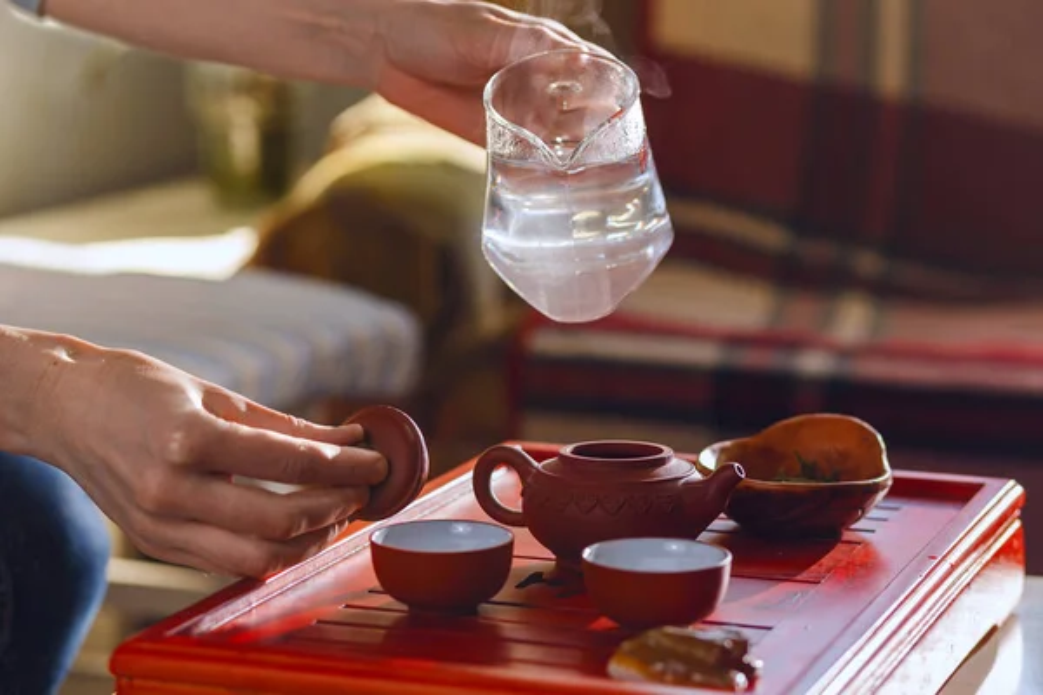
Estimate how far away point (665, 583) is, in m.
1.31
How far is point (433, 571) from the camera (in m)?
1.36
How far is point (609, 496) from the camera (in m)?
1.40
